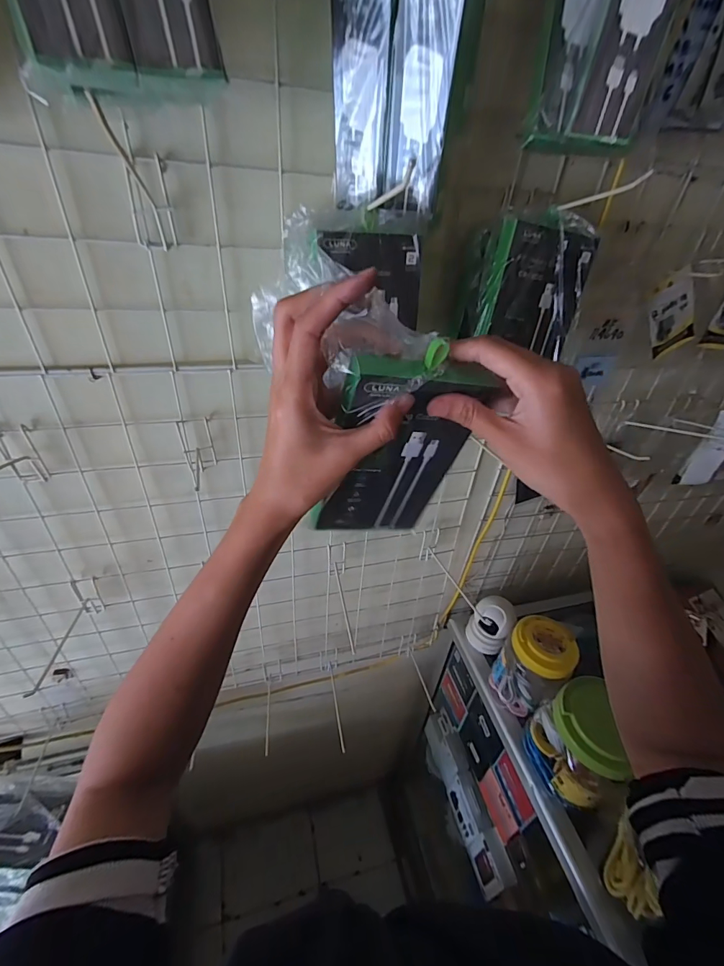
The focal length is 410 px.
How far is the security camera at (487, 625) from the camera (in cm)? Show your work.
Endpoints: (503, 597), (477, 652)
Actual size: about 11.3 cm
Size in pixels = sqrt((503 - 477)^2 + (652 - 597)^2) = 61 px
Distance from the camera = focal length * actual size / size in pixels = 410 * 11.3 / 61 = 76.0 cm
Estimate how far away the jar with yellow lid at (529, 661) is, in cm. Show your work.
Endpoints: (559, 622), (509, 711)
Actual size: about 17.0 cm
Size in pixels = sqrt((559 - 509)^2 + (711 - 622)^2) = 102 px
Distance from the camera = focal length * actual size / size in pixels = 410 * 17.0 / 102 = 68.3 cm
